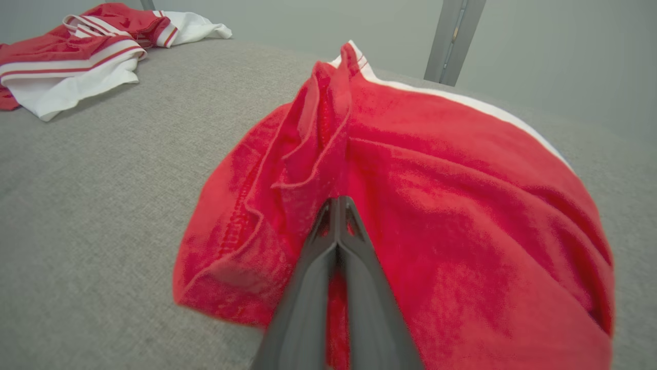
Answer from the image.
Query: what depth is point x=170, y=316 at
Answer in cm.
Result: Maybe 11.4 centimeters.
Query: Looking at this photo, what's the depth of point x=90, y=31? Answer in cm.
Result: It's roughly 28.4 centimeters from the lens.
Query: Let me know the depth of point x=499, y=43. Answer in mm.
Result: 486 millimeters or so.
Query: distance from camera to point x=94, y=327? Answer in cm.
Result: Estimated at 11.2 centimeters.
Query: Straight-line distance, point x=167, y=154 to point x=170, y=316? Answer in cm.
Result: The distance is about 11.9 centimeters.
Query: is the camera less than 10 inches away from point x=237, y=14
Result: No.
